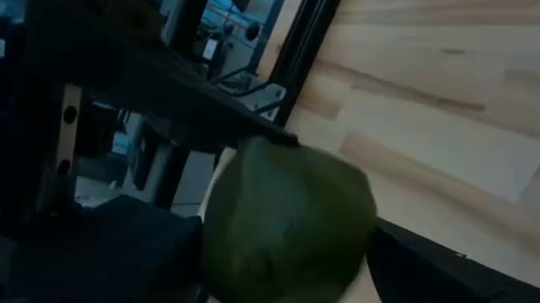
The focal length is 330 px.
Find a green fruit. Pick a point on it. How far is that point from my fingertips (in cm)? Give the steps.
Where the fingertips would meet: at (288, 229), depth: about 10.9 cm
Green fruit: at (292, 211), depth: about 8.8 cm
Forward = object depth - fingertip depth = 8.8 - 10.9 = -2.1 cm
Right of the fingertips: about -0.1 cm
Down from the fingertips: about -0.8 cm
Straight-line distance = sqrt(forward^2 + right^2 + down^2) = sqrt((-2.1)^2 + (-0.1)^2 + (-0.8)^2) = 2.2 cm
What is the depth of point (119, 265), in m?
0.071
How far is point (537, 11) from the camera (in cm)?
22.2
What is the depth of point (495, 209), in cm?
21.2
